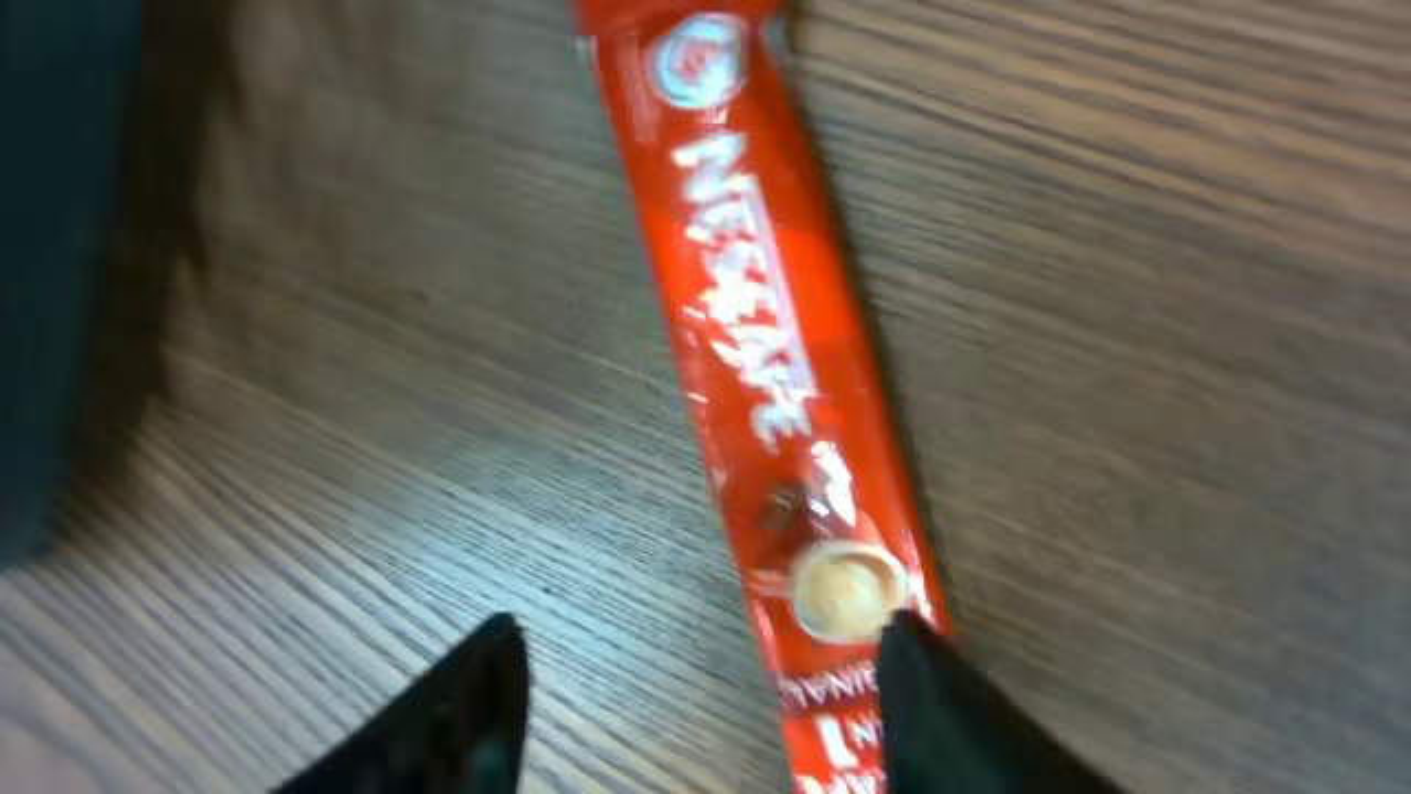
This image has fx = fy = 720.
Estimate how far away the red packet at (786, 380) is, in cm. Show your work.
Physical span ≈ 3.1 cm
Edges: (690, 407), (872, 356)
Span in pixels = √((872 - 690)² + (407 - 356)²) = 189 px
Distance from the camera = focal length · physical span / span in pixels = 720 · 3.1 / 189 = 11.8 cm
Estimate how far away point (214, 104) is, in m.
0.160
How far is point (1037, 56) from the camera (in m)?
0.105
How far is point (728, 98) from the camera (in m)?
0.111
